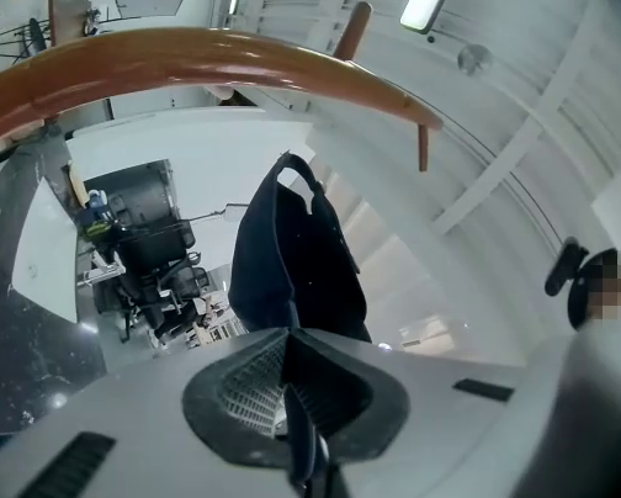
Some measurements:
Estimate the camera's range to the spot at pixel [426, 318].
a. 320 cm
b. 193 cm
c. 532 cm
c.
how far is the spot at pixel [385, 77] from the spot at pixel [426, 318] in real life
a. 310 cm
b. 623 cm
b.
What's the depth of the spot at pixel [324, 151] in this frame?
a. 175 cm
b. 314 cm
a.
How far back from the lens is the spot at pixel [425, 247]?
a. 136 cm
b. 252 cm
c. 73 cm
a.
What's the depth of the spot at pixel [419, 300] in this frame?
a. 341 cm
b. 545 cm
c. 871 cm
b.
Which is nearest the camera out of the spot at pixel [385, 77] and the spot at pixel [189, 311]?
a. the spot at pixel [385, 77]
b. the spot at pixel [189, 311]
a.
